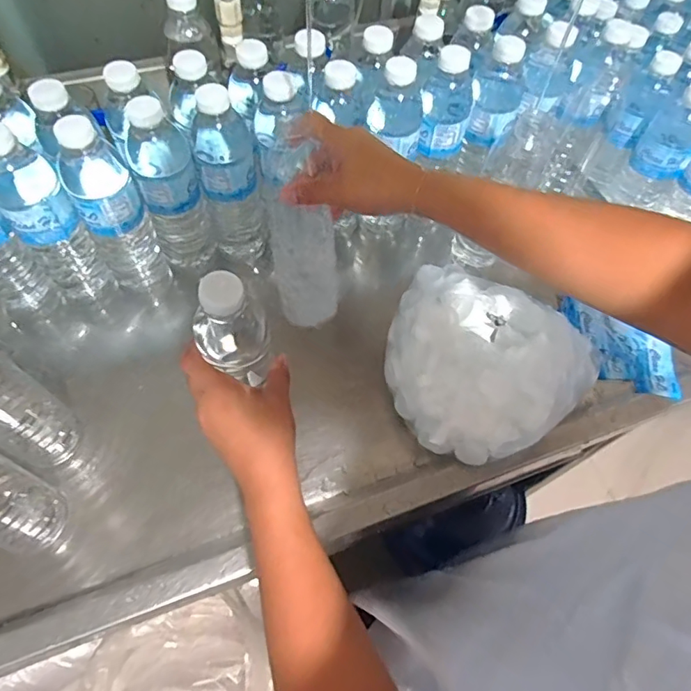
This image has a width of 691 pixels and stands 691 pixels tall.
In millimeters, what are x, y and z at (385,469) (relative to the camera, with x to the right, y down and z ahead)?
(40, 125, 502)

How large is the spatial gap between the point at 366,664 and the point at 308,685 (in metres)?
0.040

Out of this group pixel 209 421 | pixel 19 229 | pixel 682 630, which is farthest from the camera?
pixel 19 229

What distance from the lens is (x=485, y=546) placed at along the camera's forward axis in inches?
39.67

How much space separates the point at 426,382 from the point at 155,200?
325 millimetres

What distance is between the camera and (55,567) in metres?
0.473

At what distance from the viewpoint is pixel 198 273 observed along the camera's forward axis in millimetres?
611

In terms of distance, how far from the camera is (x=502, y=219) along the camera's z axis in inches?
15.43

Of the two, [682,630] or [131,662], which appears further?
[131,662]

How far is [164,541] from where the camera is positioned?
0.461 m

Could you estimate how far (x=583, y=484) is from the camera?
4.758 feet

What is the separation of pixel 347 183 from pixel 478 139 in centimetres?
24.6

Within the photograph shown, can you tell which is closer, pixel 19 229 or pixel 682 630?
pixel 682 630

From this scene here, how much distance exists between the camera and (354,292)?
63.8 cm

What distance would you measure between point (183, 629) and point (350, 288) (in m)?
0.454

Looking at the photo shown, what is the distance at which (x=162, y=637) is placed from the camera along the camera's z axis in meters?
0.584

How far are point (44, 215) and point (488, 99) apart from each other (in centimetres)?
47.0

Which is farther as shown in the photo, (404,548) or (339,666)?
(404,548)

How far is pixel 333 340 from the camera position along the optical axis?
1.934ft

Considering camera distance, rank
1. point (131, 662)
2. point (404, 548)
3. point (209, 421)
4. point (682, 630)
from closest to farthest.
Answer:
1. point (682, 630)
2. point (209, 421)
3. point (131, 662)
4. point (404, 548)

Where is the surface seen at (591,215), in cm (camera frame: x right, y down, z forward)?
(18.2, -9.6, 37.1)

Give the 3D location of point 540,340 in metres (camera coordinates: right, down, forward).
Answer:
(0.193, -0.004, 0.497)

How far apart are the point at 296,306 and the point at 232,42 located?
0.317 m
